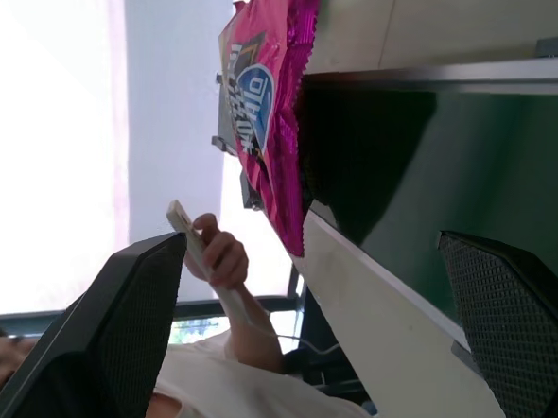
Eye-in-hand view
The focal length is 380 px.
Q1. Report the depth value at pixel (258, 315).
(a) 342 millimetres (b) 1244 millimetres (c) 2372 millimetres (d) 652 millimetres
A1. d

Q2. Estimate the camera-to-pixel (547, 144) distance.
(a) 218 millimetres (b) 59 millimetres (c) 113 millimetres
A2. c

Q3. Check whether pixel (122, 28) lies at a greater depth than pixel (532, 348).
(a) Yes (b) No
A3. a

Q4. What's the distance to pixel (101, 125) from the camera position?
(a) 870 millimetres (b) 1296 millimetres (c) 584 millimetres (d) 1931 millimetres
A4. a

